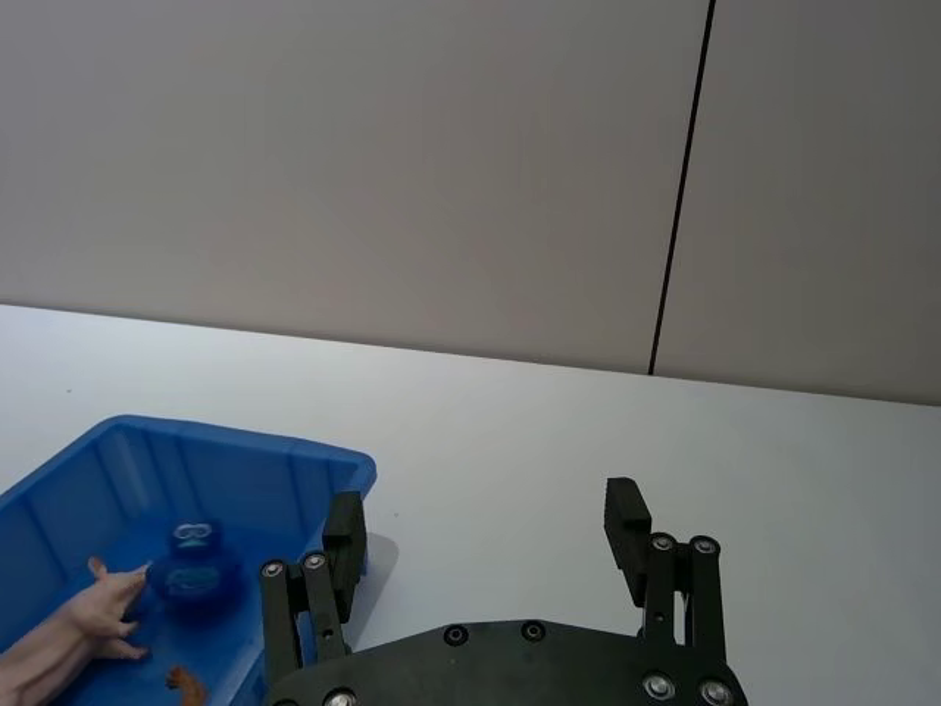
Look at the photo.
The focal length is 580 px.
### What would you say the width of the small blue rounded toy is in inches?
1.8 in

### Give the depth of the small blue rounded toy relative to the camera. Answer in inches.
11.9 in

